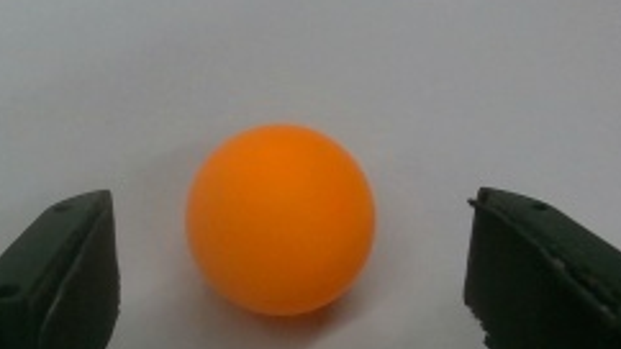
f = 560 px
What's the orange ball at 280,219's width? Reply in plain English.
Answer: The width of the orange ball at 280,219 is 3.8 centimeters.
Quick one: depth of the orange ball at 280,219? Reply in plain English.
Answer: As far as I can tell, the orange ball at 280,219 is 10.5 centimeters from the camera.
